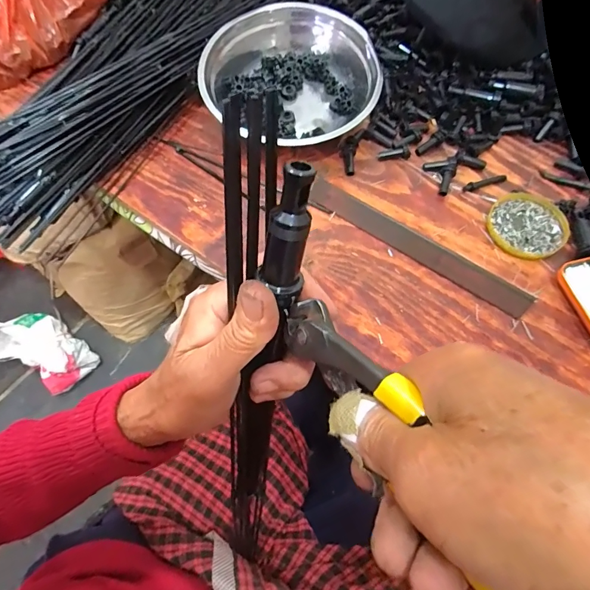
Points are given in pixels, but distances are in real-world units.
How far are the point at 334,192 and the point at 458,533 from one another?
1.360 feet

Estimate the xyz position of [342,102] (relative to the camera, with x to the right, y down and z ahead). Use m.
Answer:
(0.064, -0.260, 0.538)

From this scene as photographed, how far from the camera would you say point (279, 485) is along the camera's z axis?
51.1 centimetres

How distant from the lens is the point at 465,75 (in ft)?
1.841

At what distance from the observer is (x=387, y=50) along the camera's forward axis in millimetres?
596

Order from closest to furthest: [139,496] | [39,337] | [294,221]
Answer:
[294,221] < [139,496] < [39,337]

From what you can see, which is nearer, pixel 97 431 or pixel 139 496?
pixel 97 431

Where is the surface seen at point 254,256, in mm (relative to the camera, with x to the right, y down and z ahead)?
(-20, -19, 196)

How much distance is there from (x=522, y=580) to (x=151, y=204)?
486 mm

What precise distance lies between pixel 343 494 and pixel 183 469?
8.06 inches

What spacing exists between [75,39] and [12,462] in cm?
61.4

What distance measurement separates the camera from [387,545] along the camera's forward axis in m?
0.142

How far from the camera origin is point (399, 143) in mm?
518

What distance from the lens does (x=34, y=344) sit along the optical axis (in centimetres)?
114.3

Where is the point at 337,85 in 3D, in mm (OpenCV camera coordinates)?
(58, -289, 549)

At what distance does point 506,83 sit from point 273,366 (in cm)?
52.8

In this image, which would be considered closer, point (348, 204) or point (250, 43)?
point (348, 204)

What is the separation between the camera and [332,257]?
450 mm

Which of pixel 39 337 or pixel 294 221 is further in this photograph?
pixel 39 337

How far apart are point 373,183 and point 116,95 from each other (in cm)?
35.0

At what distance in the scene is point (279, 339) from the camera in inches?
8.66

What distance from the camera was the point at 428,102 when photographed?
1.783ft

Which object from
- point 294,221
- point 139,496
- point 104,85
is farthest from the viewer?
point 104,85
